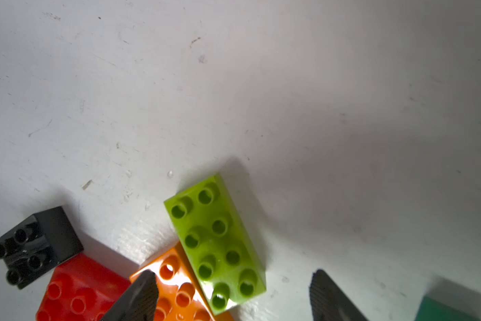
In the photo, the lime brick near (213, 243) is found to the left of the gripper.
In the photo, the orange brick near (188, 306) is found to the left of the gripper.
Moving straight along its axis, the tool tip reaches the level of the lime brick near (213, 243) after 2.7 centimetres.
